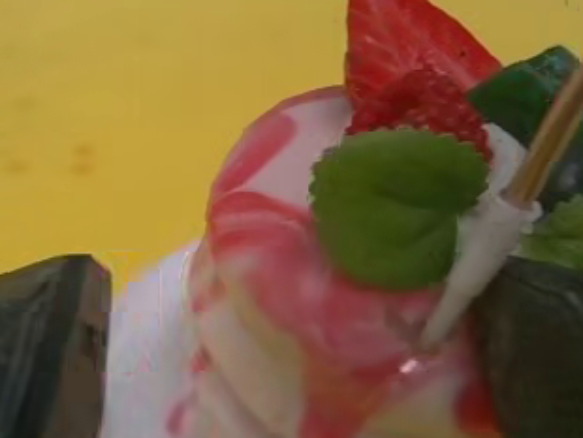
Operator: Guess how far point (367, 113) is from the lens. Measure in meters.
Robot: approximately 0.098m
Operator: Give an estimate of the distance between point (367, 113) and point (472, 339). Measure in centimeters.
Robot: approximately 3.2cm
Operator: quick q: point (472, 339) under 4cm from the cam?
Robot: no
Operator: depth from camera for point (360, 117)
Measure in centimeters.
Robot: approximately 9.9cm
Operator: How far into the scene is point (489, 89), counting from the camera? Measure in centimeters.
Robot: approximately 10.6cm
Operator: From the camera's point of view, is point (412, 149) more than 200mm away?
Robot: no
